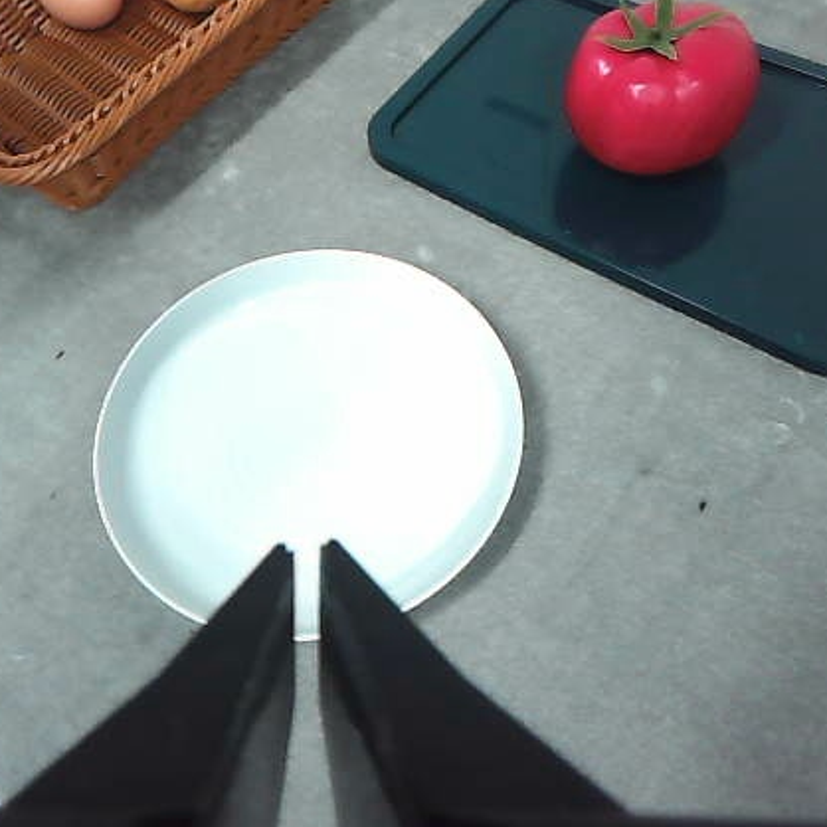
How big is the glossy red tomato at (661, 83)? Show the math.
True span ≈ 7.7 cm
Endpoints: (629, 171), (692, 2)
Span in pixels = √((692 − 629)² + (171 − 2)²) = 180 px
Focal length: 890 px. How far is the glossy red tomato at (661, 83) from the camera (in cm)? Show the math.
Depth = focal length × true span ÷ span in pixels = 890 × 7.7 ÷ 180 = 38.1 cm
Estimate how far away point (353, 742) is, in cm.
9.2
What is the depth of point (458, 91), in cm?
48.8
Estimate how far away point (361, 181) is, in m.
0.47
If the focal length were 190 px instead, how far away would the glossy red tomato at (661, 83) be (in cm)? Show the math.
Depth = focal length × true span ÷ span in pixels = 190 × 7.7 ÷ 180 = 8.1 cm
